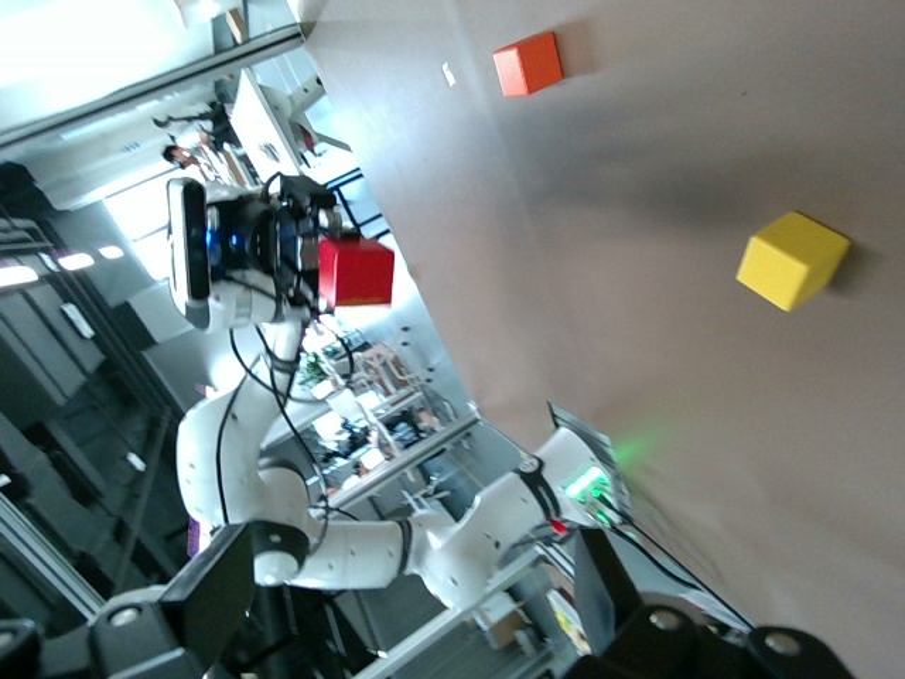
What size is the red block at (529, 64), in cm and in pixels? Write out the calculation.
Real size ~ 6.6 cm
Edge pixels: (498, 74), (557, 57)
Size in the image = sqrt((557 - 498)**2 + (74 - 57)**2) = 61 px
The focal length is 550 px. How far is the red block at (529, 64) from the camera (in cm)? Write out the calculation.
Distance = focal length * real size / size in the image = 550 * 6.6 / 61 = 59.5 cm
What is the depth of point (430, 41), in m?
0.813
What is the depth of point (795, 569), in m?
0.681
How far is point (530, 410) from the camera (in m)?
1.275
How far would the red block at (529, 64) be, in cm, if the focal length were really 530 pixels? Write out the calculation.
Distance = focal length * real size / size in the image = 530 * 6.6 / 61 = 57.3 cm
